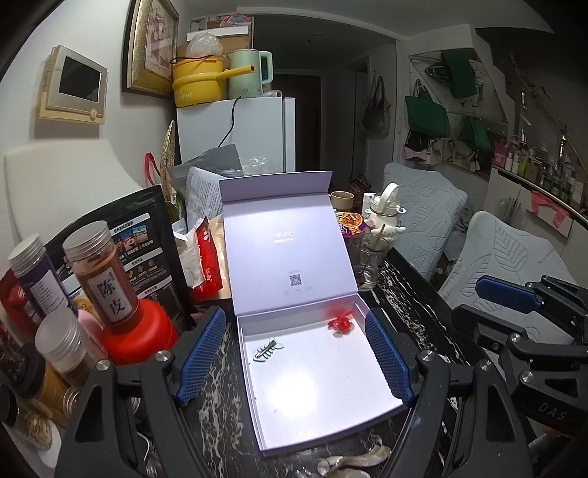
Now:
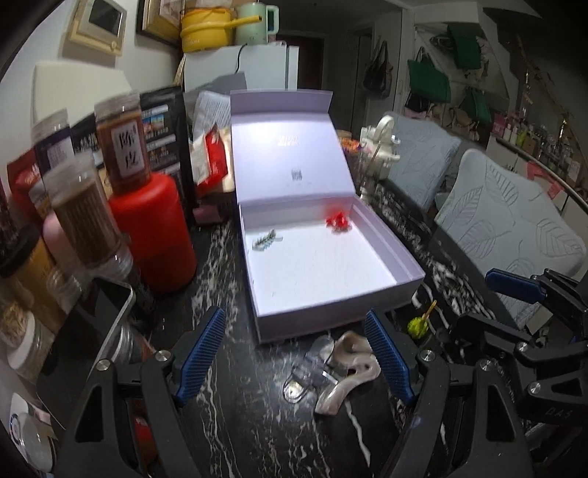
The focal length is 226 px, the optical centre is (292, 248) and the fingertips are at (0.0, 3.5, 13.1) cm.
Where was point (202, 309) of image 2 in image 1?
[209, 423]
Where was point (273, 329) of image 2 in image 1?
[275, 451]
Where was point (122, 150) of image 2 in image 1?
[105, 299]
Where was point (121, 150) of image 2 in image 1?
[104, 300]
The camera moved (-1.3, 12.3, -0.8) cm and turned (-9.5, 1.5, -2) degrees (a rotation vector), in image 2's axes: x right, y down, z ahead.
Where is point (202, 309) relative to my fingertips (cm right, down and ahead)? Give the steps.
Match in image 1: (209, 423)
Lens distortion: too large to triangulate
Estimated depth: about 27.9 cm
Right of the camera: about -12.1 cm
Down from the camera: about 8.2 cm
Offset = (right, down, depth) - fingertips = (-12.1, 8.2, 27.9) - (0.0, 3.5, 13.1) = (-12.1, 4.7, 14.8) cm
Between the fingers? no
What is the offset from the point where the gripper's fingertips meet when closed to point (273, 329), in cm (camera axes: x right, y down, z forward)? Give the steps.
Match in image 1: (275, 451)
Lens distortion: too large to triangulate
Estimated depth: about 23.6 cm
Right of the camera: about -2.1 cm
Down from the camera: about 8.9 cm
Offset = (right, down, depth) - fingertips = (-2.1, 8.9, 23.6) - (0.0, 3.5, 13.1) = (-2.1, 5.4, 10.5) cm
Between the fingers? no
